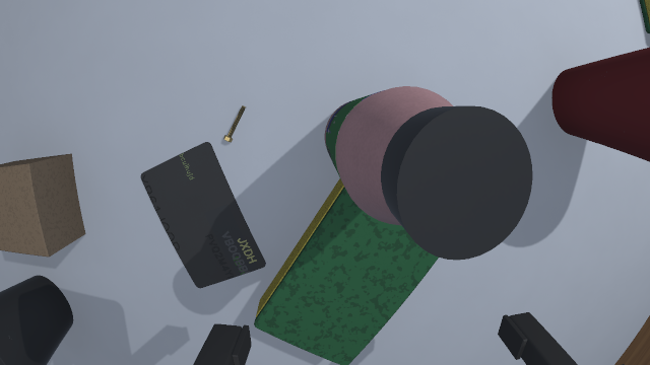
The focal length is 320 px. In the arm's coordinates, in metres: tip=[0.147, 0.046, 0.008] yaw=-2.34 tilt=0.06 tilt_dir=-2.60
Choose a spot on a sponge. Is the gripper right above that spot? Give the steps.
Sponge: pixel (341, 281)
Spot straight below the gripper: (363, 276)
Gap right in the picture ≈ -0.011 m
Gap up in the picture ≈ -0.003 m
Picture right, in the arm's axes = (cos(yaw), sin(yaw)) = (cos(-2.34), sin(-2.34)) = (-0.696, -0.718)
Picture up, in the arm's axes = (-sin(yaw), cos(yaw)) = (0.718, -0.696)
Move = gap right × picture right + gap up × picture up = -0.011 × (-0.696, -0.718) + (-0.003) × (0.718, -0.696) = (0.006, 0.010) m
New position = tip + move = (0.147, 0.046) + (0.006, 0.010) = (0.153, 0.056) m
Length of the move = √(0.006² + 0.010²) = 0.012 m
Lined up (within 0.02 m)? 0.012 < 0.02, so yes
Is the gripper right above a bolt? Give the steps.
Bolt: pixel (234, 125)
Spot straight below the gripper: (363, 276)
Gap right in the picture ≈ -0.071 m
Gap up in the picture ≈ 0.080 m
Picture right, in the arm's axes = (cos(yaw), sin(yaw)) = (cos(-2.34), sin(-2.34)) = (-0.696, -0.718)
Picture up, in the arm's axes = (-sin(yaw), cos(yaw)) = (0.718, -0.696)
Move = gap right × picture right + gap up × picture up = -0.071 × (-0.696, -0.718) + 0.080 × (0.718, -0.696) = (0.107, -0.005) m
New position = tip + move = (0.147, 0.046) + (0.107, -0.005) = (0.254, 0.041) m
Length of the move = √(0.107² + (-0.005)²) = 0.107 m
Lined up (within 0.02 m)? 0.107 ≥ 0.02, so no
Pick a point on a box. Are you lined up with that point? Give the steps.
Box: pixel (39, 206)
Spot straight below the gripper: (363, 276)
Gap right in the picture ≈ -0.195 m
Gap up in the picture ≈ 0.042 m
Picture right, in the arm's axes = (cos(yaw), sin(yaw)) = (cos(-2.34), sin(-2.34)) = (-0.696, -0.718)
Picture up, in the arm's axes = (-sin(yaw), cos(yaw)) = (0.718, -0.696)
Move = gap right × picture right + gap up × picture up = -0.195 × (-0.696, -0.718) + 0.042 × (0.718, -0.696) = (0.166, 0.111) m
New position = tip + move = (0.147, 0.046) + (0.166, 0.111) = (0.313, 0.157) m
Length of the move = √(0.166² + 0.111²) = 0.200 m
Lined up (within 0.02 m)? 0.200 ≥ 0.02, so no
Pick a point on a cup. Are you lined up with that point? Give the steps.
Cup: pixel (607, 102)
Spot straight below the gripper: (363, 276)
Gap right in the picture ≈ 0.136 m
Gap up in the picture ≈ 0.102 m
Picture right, in the arm's axes = (cos(yaw), sin(yaw)) = (cos(-2.34), sin(-2.34)) = (-0.696, -0.718)
Picture up, in the arm's axes = (-sin(yaw), cos(yaw)) = (0.718, -0.696)
Move = gap right × picture right + gap up × picture up = 0.136 × (-0.696, -0.718) + 0.102 × (0.718, -0.696) = (-0.021, -0.169) m
New position = tip + move = (0.147, 0.046) + (-0.021, -0.169) = (0.126, -0.123) m
Length of the move = √((-0.021)² + (-0.169)²) = 0.170 m
Lined up (within 0.02 m)? 0.170 ≥ 0.02, so no
